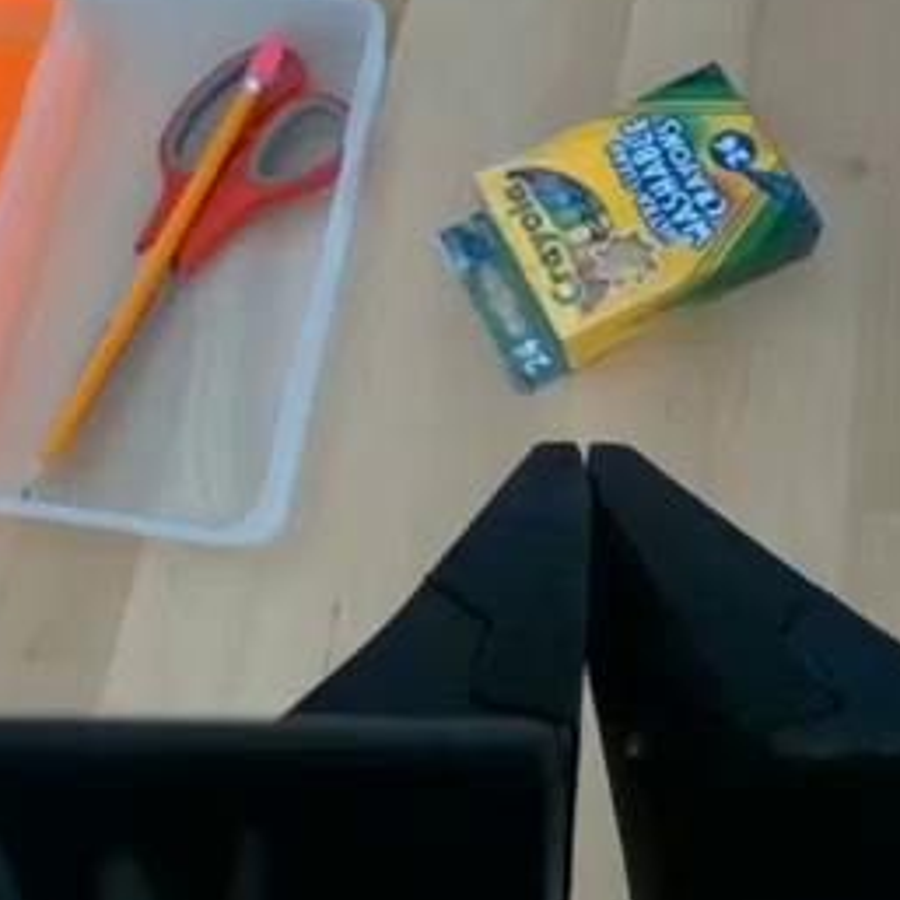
**Question:** To slide the red-handled scissors toward the centre of the photo, which side of it should I push, left or right?
A: right
B: left
**Answer:** B

**Question:** For a narrow frame that holds only half the photo, right or left, which half should go in so the part of the yellow-green crayon box at <646, 211> is excluded?
A: right
B: left
**Answer:** B

**Question:** If this photo were flipped vertically, which side would the red-handled scissors be on, left or right?
A: right
B: left
**Answer:** B

